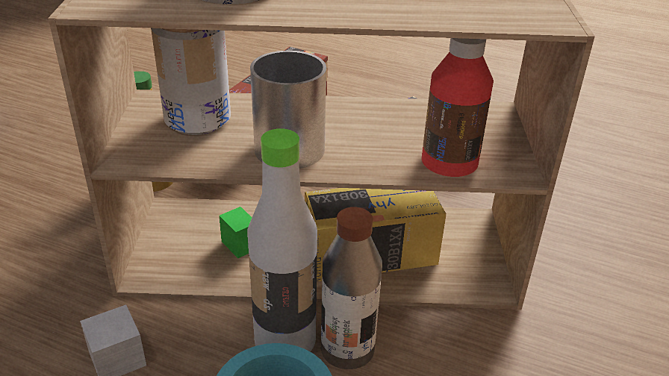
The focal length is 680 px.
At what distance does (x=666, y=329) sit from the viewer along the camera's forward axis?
69.3 centimetres

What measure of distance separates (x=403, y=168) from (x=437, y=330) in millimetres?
171

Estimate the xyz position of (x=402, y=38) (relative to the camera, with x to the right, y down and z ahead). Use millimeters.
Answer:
(124, -274, 1252)

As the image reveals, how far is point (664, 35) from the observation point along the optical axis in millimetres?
1293

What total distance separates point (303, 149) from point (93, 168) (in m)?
0.19

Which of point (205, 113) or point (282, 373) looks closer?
point (282, 373)

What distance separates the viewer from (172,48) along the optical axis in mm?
619

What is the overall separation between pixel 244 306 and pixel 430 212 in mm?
215

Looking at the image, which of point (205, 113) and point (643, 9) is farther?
point (643, 9)

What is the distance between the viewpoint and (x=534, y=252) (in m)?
0.66

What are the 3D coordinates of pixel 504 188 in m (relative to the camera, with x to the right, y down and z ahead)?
(0.154, 0.000, 0.620)

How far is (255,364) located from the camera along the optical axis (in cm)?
59.4

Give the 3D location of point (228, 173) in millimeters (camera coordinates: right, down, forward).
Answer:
(-97, -13, 627)

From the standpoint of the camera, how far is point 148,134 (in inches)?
26.67

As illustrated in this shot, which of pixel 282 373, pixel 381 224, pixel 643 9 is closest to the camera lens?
pixel 282 373

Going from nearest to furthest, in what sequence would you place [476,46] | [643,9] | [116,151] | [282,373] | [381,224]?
[476,46] → [282,373] → [116,151] → [381,224] → [643,9]

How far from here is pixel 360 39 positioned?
1.24m

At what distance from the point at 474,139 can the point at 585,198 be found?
326 mm

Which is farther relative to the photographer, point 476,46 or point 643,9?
point 643,9

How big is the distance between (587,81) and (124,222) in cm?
78.9

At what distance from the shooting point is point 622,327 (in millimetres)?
694

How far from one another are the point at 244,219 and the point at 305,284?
17.6 centimetres

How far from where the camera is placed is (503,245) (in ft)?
2.54
